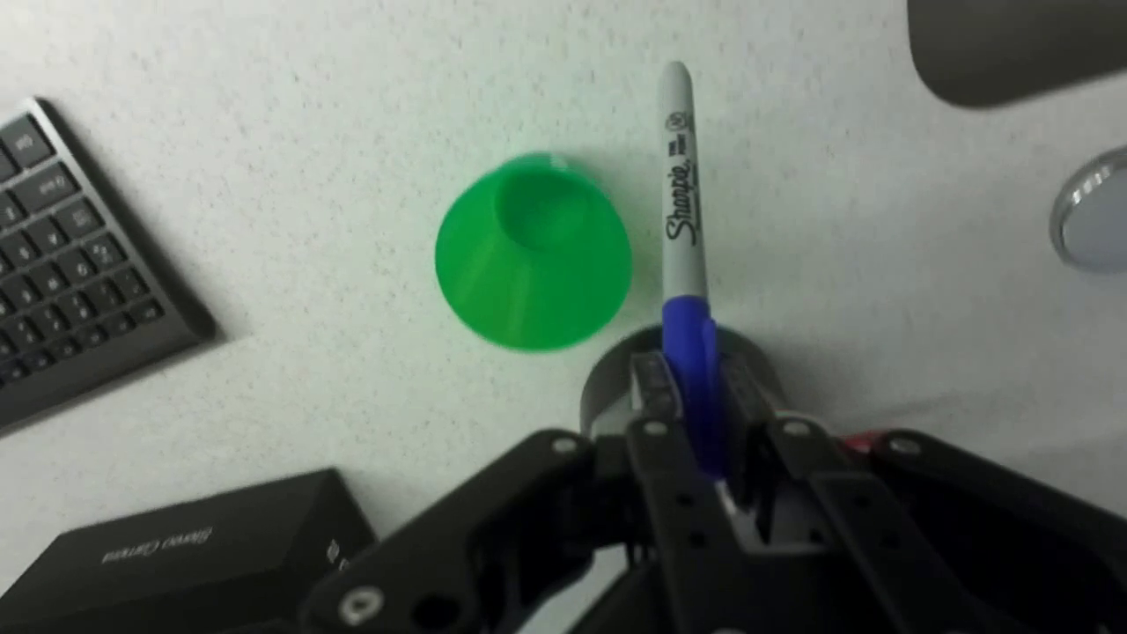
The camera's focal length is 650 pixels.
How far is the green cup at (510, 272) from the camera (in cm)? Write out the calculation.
Real size: about 8.6 cm
Edge pixels: (454, 310), (611, 206)
Size in the image = sqrt((611 - 454)^2 + (310 - 206)^2) = 188 px
Depth = focal length * real size / size in the image = 650 * 8.6 / 188 = 29.7 cm
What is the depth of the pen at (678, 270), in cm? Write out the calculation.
Real size: about 1.2 cm
Edge pixels: (662, 272), (705, 268)
Size in the image = sqrt((705 - 662)^2 + (272 - 268)^2) = 43 px
Depth = focal length * real size / size in the image = 650 * 1.2 / 43 = 18.1 cm
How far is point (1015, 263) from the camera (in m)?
0.334
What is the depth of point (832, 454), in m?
0.118
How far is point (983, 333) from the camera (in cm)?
35.3
